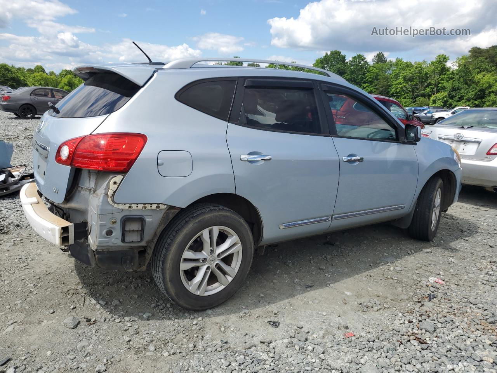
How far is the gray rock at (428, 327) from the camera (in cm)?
300.0
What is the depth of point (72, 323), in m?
2.842
